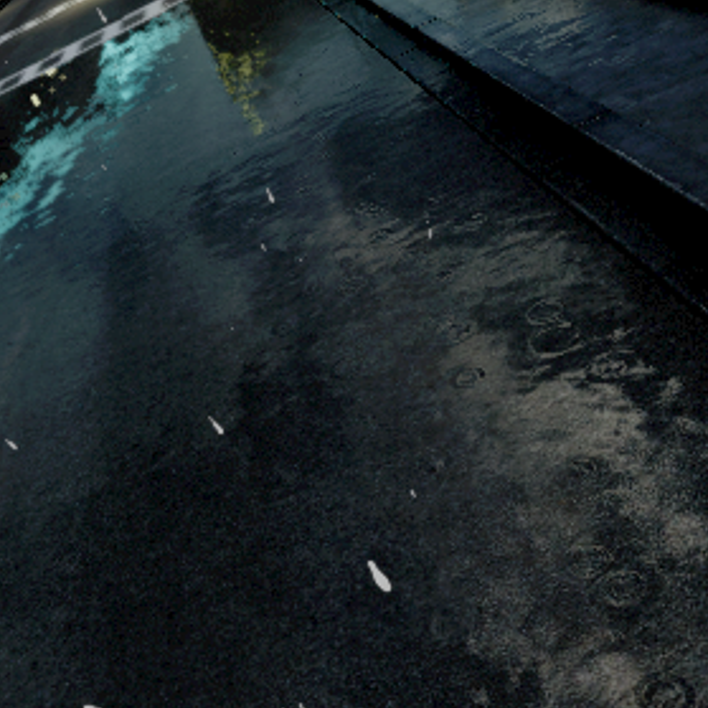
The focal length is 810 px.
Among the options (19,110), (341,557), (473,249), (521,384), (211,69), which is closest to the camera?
(341,557)

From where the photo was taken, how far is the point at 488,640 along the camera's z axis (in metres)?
3.69

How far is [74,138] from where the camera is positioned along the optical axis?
1588 centimetres

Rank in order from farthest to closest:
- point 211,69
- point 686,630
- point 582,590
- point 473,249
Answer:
point 211,69 → point 473,249 → point 582,590 → point 686,630

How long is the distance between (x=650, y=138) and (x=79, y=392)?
16.7ft

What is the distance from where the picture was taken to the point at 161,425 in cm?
628

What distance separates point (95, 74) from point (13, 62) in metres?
11.2

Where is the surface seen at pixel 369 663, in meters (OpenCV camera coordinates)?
(0.07, 1.51, 3.79)

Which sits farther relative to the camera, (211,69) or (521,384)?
(211,69)

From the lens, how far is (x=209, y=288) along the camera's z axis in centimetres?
806

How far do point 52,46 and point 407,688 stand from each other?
2966cm

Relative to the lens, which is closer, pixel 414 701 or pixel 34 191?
pixel 414 701

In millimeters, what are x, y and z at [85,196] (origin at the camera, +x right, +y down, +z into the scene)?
(-4064, -2291, 12376)

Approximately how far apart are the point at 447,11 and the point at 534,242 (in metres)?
6.30

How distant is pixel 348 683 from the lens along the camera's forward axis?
3.72m

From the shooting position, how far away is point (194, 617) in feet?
14.5

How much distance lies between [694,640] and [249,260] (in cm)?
584

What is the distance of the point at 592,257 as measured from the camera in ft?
20.0

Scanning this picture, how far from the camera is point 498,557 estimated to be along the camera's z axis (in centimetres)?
409

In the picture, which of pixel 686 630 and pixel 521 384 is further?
pixel 521 384

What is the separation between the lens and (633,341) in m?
5.17

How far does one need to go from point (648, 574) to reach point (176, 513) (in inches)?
117

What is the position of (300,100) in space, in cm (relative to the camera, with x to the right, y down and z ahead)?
(-81, -345, 1207)
